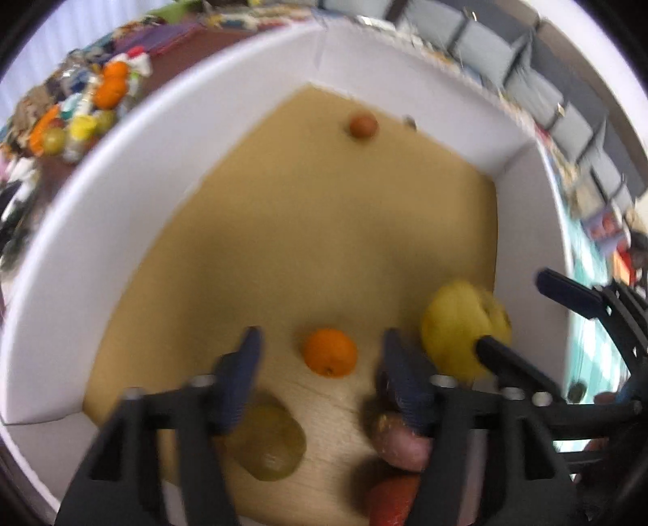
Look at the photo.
### Between the spot at pixel (262, 371) and the spot at pixel (462, 92), what's closest to the camera?
It's the spot at pixel (262, 371).

### What's the as-the-crow-flies distance from the spot at pixel (462, 92) to the spot at pixel (189, 224), in centimetres?
Somewhere around 31.2 cm.

### What's the spatial distance between the spot at pixel (361, 269) and the spot at pixel (382, 321), in centimetres?
About 4.2 cm apart.

